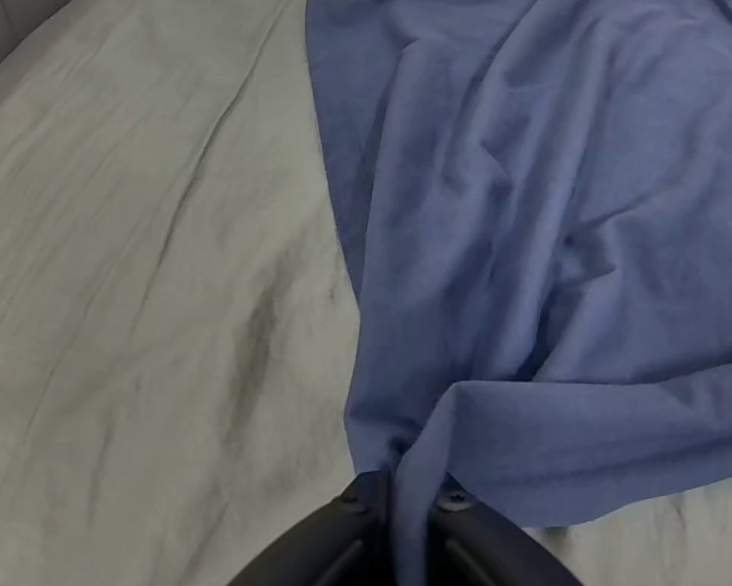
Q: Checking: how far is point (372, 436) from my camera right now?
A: Around 13.7 centimetres.
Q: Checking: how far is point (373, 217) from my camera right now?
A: Around 18.1 centimetres.
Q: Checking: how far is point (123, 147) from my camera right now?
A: Around 24.7 centimetres.
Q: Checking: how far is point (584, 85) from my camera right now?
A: Around 21.1 centimetres.
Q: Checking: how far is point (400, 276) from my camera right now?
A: Around 16.2 centimetres.
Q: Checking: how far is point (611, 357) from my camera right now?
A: Around 13.5 centimetres.
